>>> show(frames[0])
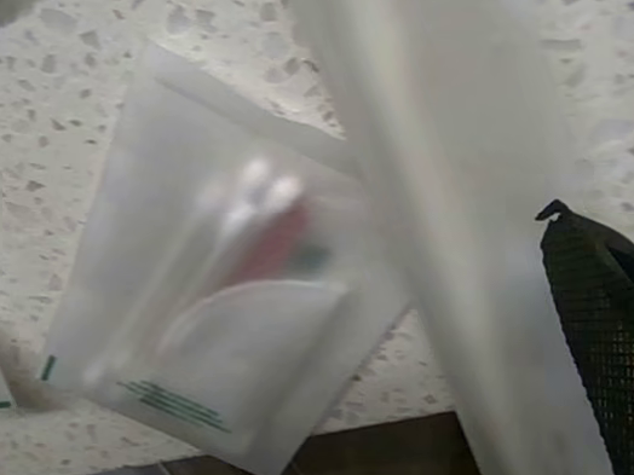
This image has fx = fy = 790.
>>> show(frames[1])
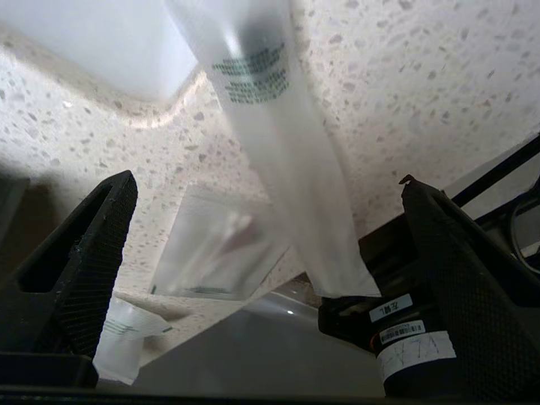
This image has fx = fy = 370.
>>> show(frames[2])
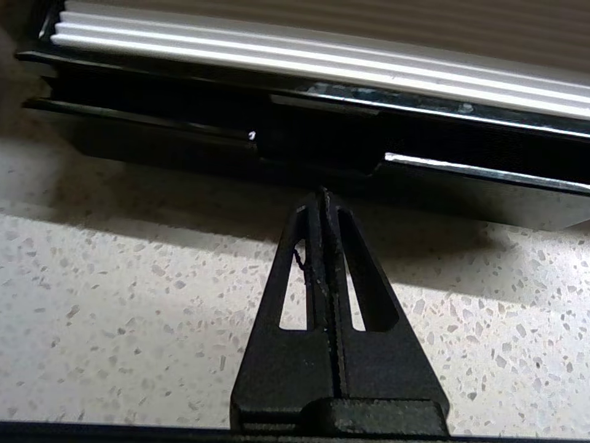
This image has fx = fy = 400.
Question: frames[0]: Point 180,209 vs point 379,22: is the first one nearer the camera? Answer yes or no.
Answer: no

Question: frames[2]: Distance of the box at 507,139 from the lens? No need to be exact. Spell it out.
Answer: one hundred thirty-eight millimetres

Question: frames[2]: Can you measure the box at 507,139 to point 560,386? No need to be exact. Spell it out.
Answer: one hundred twelve millimetres

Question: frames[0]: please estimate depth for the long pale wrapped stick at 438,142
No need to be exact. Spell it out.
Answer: one hundred forty-five millimetres

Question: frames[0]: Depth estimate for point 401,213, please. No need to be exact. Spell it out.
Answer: one hundred fifty-four millimetres

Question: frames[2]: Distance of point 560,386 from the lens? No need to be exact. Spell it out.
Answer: one hundred seventy-two millimetres

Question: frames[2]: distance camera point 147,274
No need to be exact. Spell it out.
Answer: one hundred seventy-three millimetres

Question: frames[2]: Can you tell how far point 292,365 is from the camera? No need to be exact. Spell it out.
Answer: seventy-three millimetres

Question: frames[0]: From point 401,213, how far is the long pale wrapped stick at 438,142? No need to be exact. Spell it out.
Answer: sixteen millimetres

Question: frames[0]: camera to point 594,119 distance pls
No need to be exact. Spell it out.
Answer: one hundred thirty-nine millimetres

